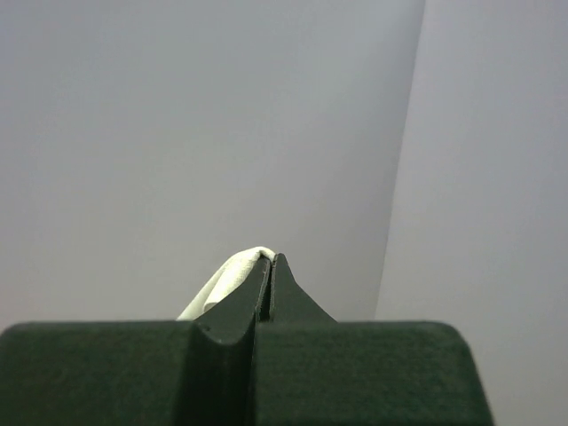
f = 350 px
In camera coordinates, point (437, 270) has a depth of 0.504 m.
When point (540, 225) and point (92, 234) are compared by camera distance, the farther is point (92, 234).
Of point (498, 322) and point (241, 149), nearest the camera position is point (498, 322).
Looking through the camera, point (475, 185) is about 0.429 m away.
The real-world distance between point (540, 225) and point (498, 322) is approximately 0.125 m.
